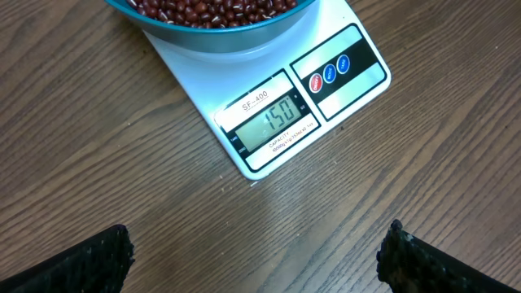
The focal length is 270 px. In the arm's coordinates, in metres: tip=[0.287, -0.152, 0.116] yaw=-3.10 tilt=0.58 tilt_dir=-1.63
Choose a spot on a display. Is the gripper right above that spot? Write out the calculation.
Display: at (273, 119)
Spot straight below the gripper: (249, 205)
Gap right in the image ≈ 0.018 m
Gap up in the image ≈ 0.068 m
Image right, in the arm's axes = (cos(yaw), sin(yaw)) = (cos(-3.10), sin(-3.10)) = (-0.999, -0.042)
Image up, in the arm's axes = (-sin(yaw), cos(yaw)) = (0.042, -0.999)
Move = gap right × image right + gap up × image up = 0.018 × (-0.999, -0.042) + 0.068 × (0.042, -0.999) = (-0.015, -0.069) m
Target = tip + move = (0.287, -0.152) + (-0.015, -0.069) = (0.272, -0.221) m
Distance to move = √((-0.015)² + (-0.069)²) = 0.071 m
Lined up (within 0.02 m)? 0.071 ≥ 0.02, so no
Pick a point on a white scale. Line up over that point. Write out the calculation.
White scale: at (273, 93)
Spot straight below the gripper: (249, 205)
Gap right in the image ≈ 0.017 m
Gap up in the image ≈ 0.089 m
Image right, in the arm's axes = (cos(yaw), sin(yaw)) = (cos(-3.10), sin(-3.10)) = (-0.999, -0.042)
Image up, in the arm's axes = (-sin(yaw), cos(yaw)) = (0.042, -0.999)
Move = gap right × image right + gap up × image up = 0.017 × (-0.999, -0.042) + 0.089 × (0.042, -0.999) = (-0.013, -0.090) m
Target = tip + move = (0.287, -0.152) + (-0.013, -0.090) = (0.274, -0.242) m
Distance to move = √((-0.013)² + (-0.090)²) = 0.091 m
Already lined up (within 0.02 m)? 0.091 ≥ 0.02, so no
